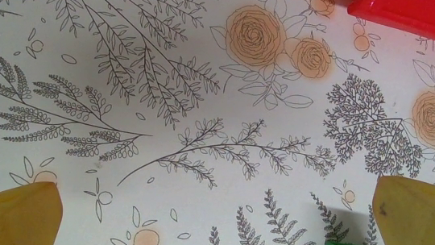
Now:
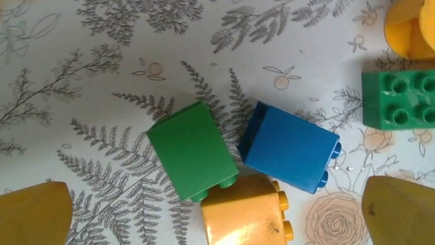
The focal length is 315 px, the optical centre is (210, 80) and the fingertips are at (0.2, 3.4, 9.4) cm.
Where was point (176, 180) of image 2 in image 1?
out of view
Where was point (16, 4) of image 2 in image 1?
[290, 69]
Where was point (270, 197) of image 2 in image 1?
out of view
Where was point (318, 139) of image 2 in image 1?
out of view
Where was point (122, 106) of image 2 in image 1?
[309, 208]
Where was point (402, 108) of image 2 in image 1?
out of view
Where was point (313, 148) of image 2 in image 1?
out of view
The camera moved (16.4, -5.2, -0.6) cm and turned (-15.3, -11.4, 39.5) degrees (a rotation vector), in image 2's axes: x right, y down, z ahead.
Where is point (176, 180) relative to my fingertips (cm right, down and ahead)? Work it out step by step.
In image 1: out of view, so can't triangulate
Estimated depth ≈ 15.1 cm
Right of the camera = (x − centre x) × depth / focal length = (176 − 210) × 15.1 / 315 = -1.6 cm
Down from the camera = (y − centre y) × depth / focal length = (180 − 80) × 15.1 / 315 = 4.8 cm
Offset = (right, down, depth) − fingertips = (-1.6, 4.8, 15.1) − (0.2, 3.4, 9.4) = (-1.8, 1.4, 5.7) cm
Would closing now pinch that exact spot? no
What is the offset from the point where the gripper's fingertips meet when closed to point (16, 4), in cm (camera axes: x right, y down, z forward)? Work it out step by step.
In image 1: (290, 69)
Lens distortion: small
Corrected for the turn = (290, 69) rotated by (15.3, 11.4, -39.5) degrees = (304, -95)
Disparity in x = 304 − 16 = 288 px
Pixels from centre = 304 − 210 = 94 px
Depth = (focal length × move right − pixels from centre × move ahead) / disparity = (315 × 16.4 − 94 × (-0.6)) / 288 = (5166 − (-56.4)) / 288 = 5222.4 / 288 = 18.1 cm
Right of the camera ≈ -11.3 cm
Down from the camera ≈ -4.4 cm
Offset = (right, down, depth) − fingertips = (-11.3, -4.4, 18.1) − (0.2, 3.4, 9.4) = (-11.5, -7.8, 8.7) cm
Would closing now pinch that exact spot? no
